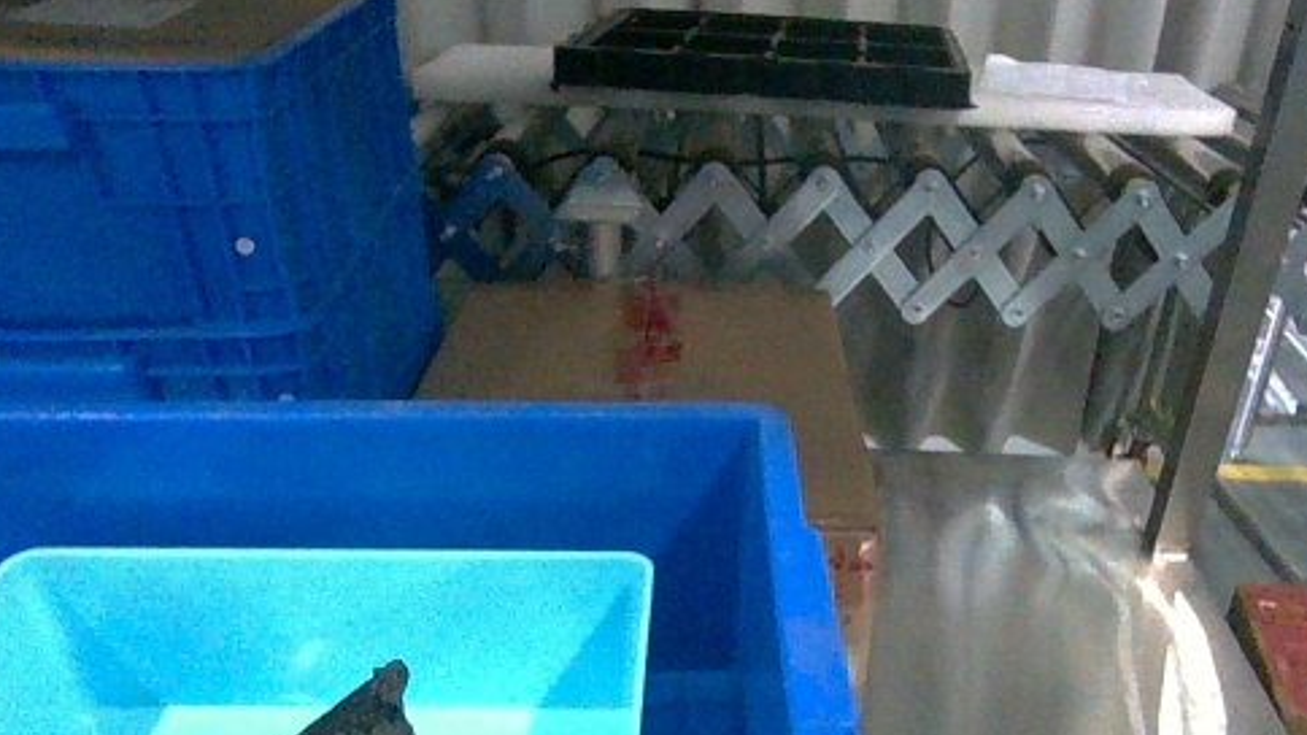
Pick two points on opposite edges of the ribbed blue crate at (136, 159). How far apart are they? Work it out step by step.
True span ≈ 15.4 cm
Endpoints: (122, 65), (162, 324)
Span in the image = √((162 − 122)² + (324 − 65)²) = 262 px
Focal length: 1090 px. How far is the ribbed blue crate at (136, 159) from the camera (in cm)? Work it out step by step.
Distance from the camera = focal length × true span ÷ span in the image = 1090 × 15.4 ÷ 262 = 64.1 cm
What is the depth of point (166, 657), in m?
0.567
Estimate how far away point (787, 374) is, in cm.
97.5
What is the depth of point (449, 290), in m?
1.138
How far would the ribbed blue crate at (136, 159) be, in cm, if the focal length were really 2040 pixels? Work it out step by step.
Distance from the camera = focal length × true span ÷ span in the image = 2040 × 15.4 ÷ 262 = 119.9 cm
